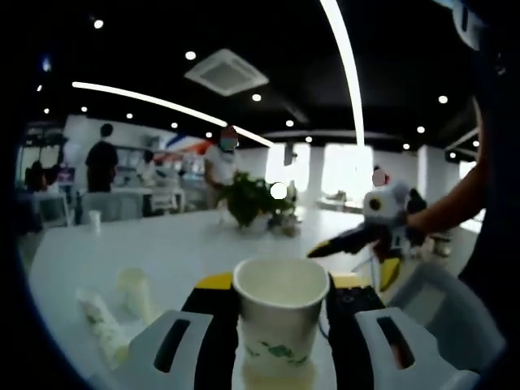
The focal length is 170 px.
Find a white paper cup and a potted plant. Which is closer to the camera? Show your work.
White paper cup: at (282, 292), depth ≈ 10.7 cm
Potted plant: at (248, 197), depth ≈ 74.8 cm
Comparison: 10.7 < 74.8
Answer: white paper cup
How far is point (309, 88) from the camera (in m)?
2.633
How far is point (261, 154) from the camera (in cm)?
604.4
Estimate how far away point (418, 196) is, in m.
2.103
